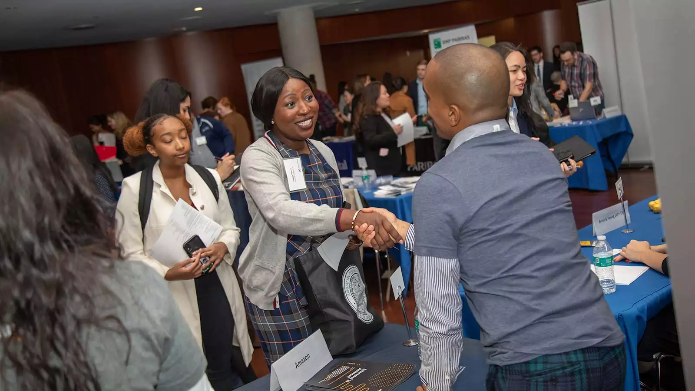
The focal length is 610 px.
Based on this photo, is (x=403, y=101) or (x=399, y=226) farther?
(x=403, y=101)

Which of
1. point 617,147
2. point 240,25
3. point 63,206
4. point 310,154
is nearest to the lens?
point 63,206

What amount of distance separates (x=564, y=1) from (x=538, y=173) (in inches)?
520

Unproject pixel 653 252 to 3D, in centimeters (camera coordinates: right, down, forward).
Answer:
(111, 21, 222)

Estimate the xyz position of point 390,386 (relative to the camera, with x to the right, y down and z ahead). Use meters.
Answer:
(0.12, 0.53, 1.71)

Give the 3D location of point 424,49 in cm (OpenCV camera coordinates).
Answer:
(238, -451, 1884)

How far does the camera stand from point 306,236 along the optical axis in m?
2.07

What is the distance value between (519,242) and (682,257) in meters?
0.30

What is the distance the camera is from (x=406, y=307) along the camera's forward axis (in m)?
4.47

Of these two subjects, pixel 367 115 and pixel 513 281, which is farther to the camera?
pixel 367 115

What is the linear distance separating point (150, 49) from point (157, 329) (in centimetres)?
1341

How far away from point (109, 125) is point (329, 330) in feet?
37.1

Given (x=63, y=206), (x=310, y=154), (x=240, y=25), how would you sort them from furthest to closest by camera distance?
(x=240, y=25) > (x=310, y=154) > (x=63, y=206)

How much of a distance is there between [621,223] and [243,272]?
68.2 inches

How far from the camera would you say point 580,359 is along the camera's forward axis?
127 centimetres

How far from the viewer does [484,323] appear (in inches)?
52.2

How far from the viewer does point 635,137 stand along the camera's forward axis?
8.20 metres

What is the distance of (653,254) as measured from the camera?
2.21m

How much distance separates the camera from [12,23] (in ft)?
28.6

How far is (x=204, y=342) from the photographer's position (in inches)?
110

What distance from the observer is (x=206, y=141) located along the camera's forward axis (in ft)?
14.2

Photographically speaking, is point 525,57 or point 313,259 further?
point 525,57

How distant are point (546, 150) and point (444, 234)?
0.32m
